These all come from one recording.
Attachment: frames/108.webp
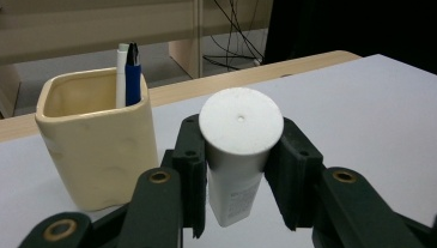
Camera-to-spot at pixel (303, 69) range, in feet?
1.9 feet
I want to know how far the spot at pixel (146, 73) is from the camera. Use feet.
6.5 feet
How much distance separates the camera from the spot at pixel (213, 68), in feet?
6.5 feet
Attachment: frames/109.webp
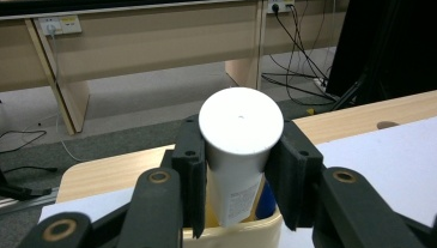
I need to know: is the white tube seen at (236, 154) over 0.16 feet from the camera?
yes
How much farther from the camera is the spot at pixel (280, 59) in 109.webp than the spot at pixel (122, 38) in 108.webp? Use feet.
1.8 feet
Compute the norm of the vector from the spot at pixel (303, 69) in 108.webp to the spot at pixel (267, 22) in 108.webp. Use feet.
4.6 feet
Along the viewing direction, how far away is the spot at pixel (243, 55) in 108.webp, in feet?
7.0 feet
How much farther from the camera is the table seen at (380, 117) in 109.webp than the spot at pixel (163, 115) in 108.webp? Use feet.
0.3 feet
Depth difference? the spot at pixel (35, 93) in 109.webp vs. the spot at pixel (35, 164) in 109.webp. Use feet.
2.2 feet
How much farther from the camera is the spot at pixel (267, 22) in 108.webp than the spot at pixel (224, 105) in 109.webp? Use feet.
5.7 feet
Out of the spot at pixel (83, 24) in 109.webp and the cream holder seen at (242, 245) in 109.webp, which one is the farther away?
the spot at pixel (83, 24) in 109.webp
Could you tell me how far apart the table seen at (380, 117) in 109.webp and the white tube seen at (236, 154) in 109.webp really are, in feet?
1.7 feet
